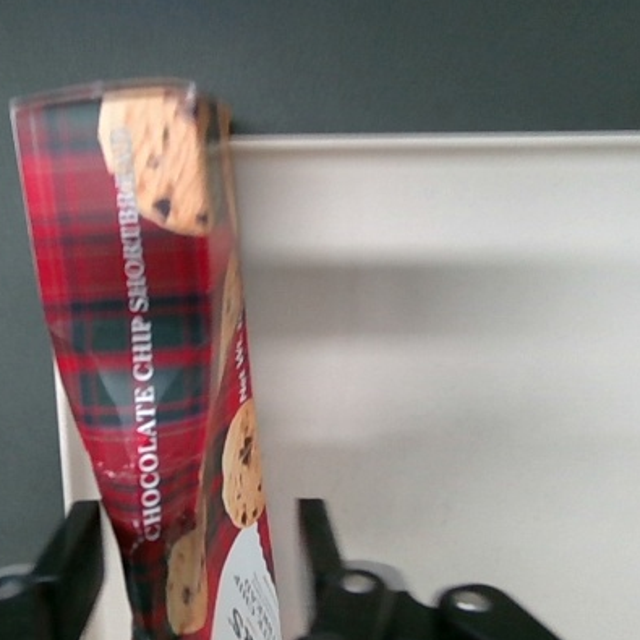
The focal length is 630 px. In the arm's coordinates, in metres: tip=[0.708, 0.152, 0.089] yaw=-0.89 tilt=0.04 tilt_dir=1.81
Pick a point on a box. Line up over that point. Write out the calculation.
Box: at (148, 362)
Going straight down, the gripper lands at: (192, 520)
Error right in the picture: about -0.005 m
Error up in the picture: about 0.049 m
Picture right, in the arm's axes = (cos(yaw), sin(yaw)) = (cos(-0.89), sin(-0.89)) = (0.629, -0.777)
Picture up, in the arm's axes = (-sin(yaw), cos(yaw)) = (0.777, 0.629)
Move = error right * picture right + error up * picture up = -0.005 * (0.629, -0.777) + 0.049 * (0.777, 0.629) = (0.035, 0.035) m
Goal = tip + move = (0.708, 0.152) + (0.035, 0.035) = (0.743, 0.187) m
Distance to move = sqrt(0.035^2 + 0.035^2) = 0.049 m
Lined up before the move (within 0.02 m)? 0.049 >= 0.02, so no
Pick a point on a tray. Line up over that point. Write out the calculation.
Tray: at (494, 410)
Going straight down, the gripper lands at: (192, 520)
Error right in the picture: about 0.103 m
Error up in the picture: about 0.008 m
Picture right, in the arm's axes = (cos(yaw), sin(yaw)) = (cos(-0.89), sin(-0.89)) = (0.629, -0.777)
Picture up, in the arm's axes = (-sin(yaw), cos(yaw)) = (0.777, 0.629)
Move = error right * picture right + error up * picture up = 0.103 * (0.629, -0.777) + 0.008 * (0.777, 0.629) = (0.071, -0.075) m
Goal = tip + move = (0.708, 0.152) + (0.071, -0.075) = (0.779, 0.077) m
Distance to move = sqrt(0.071^2 + (-0.075)^2) = 0.103 m
Lined up before the move (within 0.02 m)? 0.103 >= 0.02, so no
